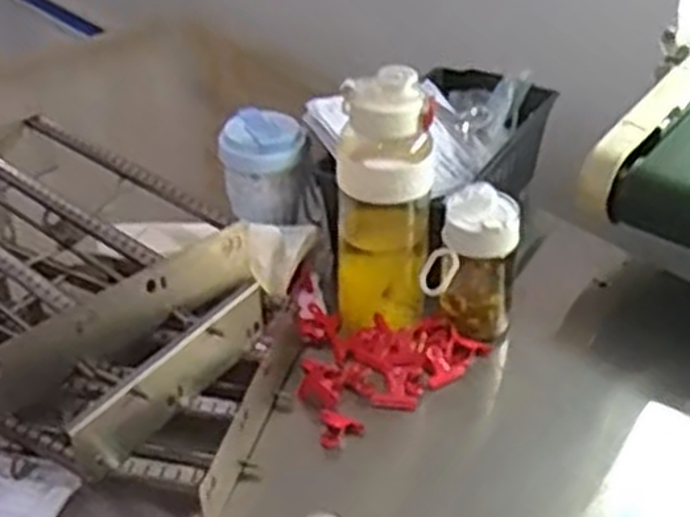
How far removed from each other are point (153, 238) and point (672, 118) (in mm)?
532

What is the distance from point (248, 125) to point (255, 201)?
0.079 metres

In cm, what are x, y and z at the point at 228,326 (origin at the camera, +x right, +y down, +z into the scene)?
(-9.3, 5.4, 77.6)

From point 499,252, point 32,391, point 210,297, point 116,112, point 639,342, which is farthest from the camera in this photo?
point 116,112

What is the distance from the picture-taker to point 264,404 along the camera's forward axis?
827 millimetres

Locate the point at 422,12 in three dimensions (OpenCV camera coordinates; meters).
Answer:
(0.198, -0.625, 2.445)

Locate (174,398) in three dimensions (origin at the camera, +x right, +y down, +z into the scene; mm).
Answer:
(-131, 108, 746)

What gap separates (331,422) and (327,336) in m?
0.123

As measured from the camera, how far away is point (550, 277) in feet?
3.920

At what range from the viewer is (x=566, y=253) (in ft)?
3.919

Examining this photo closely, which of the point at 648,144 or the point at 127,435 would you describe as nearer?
the point at 127,435

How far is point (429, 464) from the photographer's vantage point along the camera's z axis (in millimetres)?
969

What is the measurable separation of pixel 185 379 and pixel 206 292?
0.239ft

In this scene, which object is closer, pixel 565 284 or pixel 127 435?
pixel 127 435

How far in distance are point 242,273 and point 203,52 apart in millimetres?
1213

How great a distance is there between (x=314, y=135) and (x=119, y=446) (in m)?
0.436

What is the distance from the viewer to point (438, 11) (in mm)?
2439

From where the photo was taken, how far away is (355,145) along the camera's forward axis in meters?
0.849

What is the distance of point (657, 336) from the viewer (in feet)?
3.778

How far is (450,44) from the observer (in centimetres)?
248.4

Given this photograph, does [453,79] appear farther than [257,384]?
Yes

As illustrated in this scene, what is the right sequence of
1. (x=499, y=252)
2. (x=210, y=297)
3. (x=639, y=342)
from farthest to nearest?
(x=639, y=342), (x=499, y=252), (x=210, y=297)

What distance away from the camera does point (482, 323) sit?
2.993ft
